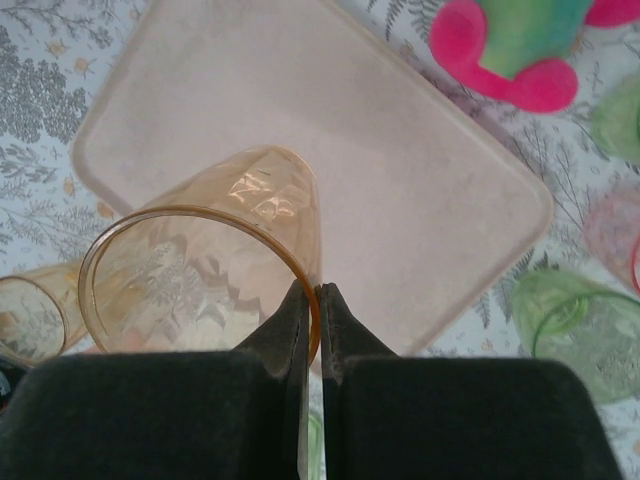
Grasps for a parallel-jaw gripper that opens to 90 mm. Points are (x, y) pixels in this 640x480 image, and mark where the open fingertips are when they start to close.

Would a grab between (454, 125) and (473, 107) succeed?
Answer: Yes

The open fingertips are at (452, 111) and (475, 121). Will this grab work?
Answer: No

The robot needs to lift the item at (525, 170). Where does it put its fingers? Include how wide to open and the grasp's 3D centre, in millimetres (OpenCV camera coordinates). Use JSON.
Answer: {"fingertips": [[455, 131], [481, 107]], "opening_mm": 27, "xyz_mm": [119, -97, 320]}

